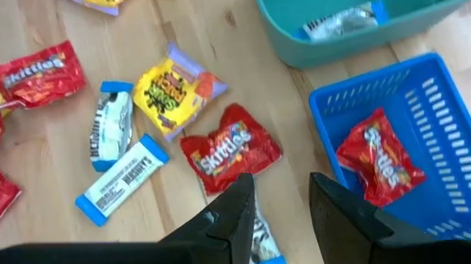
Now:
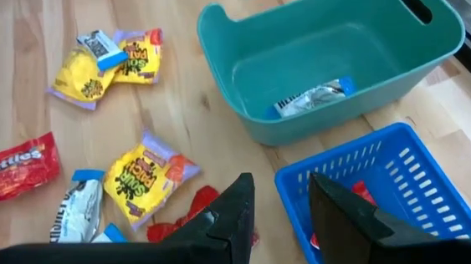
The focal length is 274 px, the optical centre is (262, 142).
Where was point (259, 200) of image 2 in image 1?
[284, 119]
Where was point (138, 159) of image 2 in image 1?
[166, 73]
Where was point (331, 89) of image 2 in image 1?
[364, 13]
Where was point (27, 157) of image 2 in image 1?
[49, 65]
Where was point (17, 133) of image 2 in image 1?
[31, 38]
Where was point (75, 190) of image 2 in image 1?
[108, 101]
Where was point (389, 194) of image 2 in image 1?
[405, 122]
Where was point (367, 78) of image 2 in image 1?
[399, 4]
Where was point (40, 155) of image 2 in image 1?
[62, 64]
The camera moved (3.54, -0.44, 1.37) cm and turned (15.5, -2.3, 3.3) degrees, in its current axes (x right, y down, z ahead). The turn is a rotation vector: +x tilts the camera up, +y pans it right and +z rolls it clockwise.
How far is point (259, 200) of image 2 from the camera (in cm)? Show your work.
In image 1: (284, 119)
Lens distortion: small
Without the rotation = (284, 119) rotated by (-15.5, 2.3, -3.3) degrees = (296, 192)
Shift in x = 296 - 259 = 37 px
Pixels from centre = 296 - 262 = 34 px
Depth = (focal length * move right - pixels from centre * move ahead) / shift = (274 * 3.54 - 34 * 1.37) / 37 = (969.96 - 46.58) / 37 = 923.38 / 37 = 25.0 cm
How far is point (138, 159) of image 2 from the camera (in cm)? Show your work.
In image 1: (166, 73)
Lens distortion: small
Without the rotation = (166, 73) rotated by (-15.5, 2.3, -3.3) degrees = (179, 154)
Shift in x = 179 - 138 = 41 px
Pixels from centre = 179 - 262 = -83 px
Depth = (focal length * move right - pixels from centre * move ahead) / shift = (274 * 3.54 - (-83) * 1.37) / 41 = (969.96 - (-113.71)) / 41 = 1083.67 / 41 = 26.4 cm
